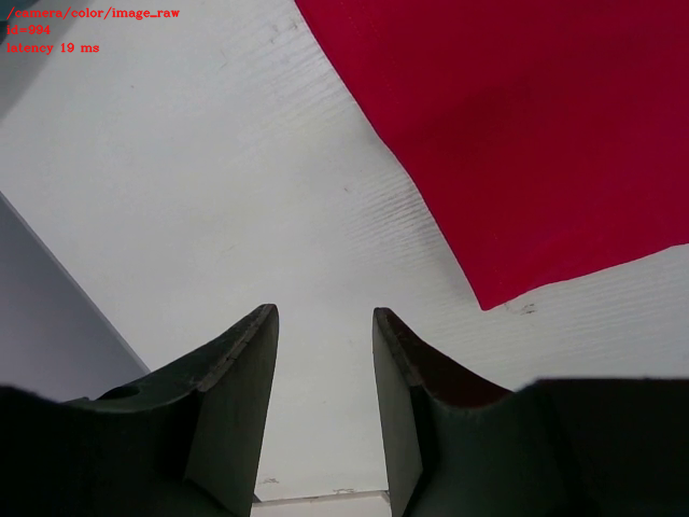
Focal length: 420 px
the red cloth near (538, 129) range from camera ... 19 cm.
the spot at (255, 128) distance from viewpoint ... 22 cm.
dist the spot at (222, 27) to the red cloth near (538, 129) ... 16 cm.
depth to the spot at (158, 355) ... 33 cm.
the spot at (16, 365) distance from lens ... 31 cm.
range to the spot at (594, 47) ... 17 cm.
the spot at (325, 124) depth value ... 21 cm.
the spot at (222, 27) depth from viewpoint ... 20 cm.
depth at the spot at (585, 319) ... 23 cm.
